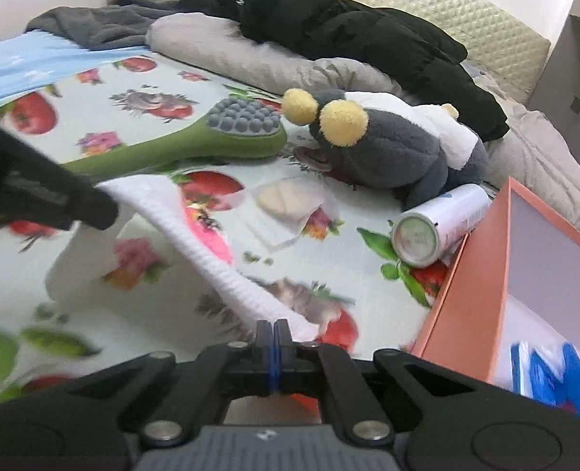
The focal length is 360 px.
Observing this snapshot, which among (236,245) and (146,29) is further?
(146,29)

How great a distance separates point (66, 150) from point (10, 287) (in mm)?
195

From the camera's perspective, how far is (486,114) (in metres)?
0.534

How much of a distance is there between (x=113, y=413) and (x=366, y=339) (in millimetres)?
239

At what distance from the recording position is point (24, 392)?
0.153m

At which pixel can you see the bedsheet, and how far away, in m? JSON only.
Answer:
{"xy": [148, 91], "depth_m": 0.484}

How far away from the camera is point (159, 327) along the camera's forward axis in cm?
22.6

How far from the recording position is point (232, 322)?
0.249m

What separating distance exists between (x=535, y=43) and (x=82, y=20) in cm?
211.6

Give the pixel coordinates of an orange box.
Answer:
(469, 292)

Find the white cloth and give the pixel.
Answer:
(210, 258)

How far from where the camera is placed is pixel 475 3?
140.8cm

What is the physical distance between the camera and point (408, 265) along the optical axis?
37.0cm

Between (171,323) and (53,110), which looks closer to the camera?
(171,323)

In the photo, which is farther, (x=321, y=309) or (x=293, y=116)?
(x=293, y=116)

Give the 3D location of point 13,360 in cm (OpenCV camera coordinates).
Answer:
(-17.3, 7.8, 16.3)

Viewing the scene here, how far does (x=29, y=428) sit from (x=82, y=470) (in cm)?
1.8

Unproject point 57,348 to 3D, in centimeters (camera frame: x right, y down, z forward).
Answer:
(-14.7, 7.2, 18.3)

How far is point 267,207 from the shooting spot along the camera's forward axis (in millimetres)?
350

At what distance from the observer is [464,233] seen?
1.259ft
